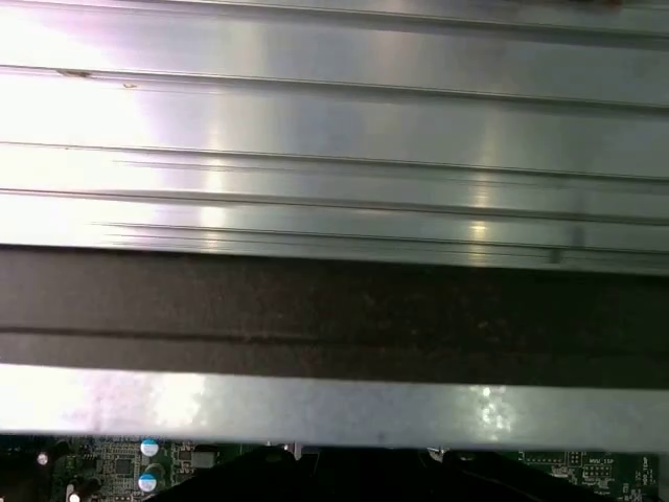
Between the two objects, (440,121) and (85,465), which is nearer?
(85,465)

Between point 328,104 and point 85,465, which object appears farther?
point 328,104

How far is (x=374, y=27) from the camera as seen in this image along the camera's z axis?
217mm

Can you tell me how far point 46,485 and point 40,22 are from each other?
0.226m

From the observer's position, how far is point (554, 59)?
221mm

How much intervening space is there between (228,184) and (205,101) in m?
0.046

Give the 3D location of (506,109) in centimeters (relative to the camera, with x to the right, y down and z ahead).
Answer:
(9.4, -8.1, 22.4)

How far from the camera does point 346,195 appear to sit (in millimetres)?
225

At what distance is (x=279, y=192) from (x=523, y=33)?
157mm

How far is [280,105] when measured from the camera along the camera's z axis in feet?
0.729

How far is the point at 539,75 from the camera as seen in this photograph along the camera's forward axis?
222 mm

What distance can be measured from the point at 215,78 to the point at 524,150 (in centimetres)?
17.2

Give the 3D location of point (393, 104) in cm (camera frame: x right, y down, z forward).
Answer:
(3.2, -8.2, 22.3)

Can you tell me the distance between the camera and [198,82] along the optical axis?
219 millimetres

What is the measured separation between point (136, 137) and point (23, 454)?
160 mm

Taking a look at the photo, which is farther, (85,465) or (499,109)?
(499,109)

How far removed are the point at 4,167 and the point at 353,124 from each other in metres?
0.187

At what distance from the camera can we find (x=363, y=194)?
22.5cm

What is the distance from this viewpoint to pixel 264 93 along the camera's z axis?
0.725 feet

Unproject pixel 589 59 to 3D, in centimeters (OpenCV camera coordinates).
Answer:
(13.7, -10.7, 22.0)

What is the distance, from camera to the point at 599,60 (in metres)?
0.220
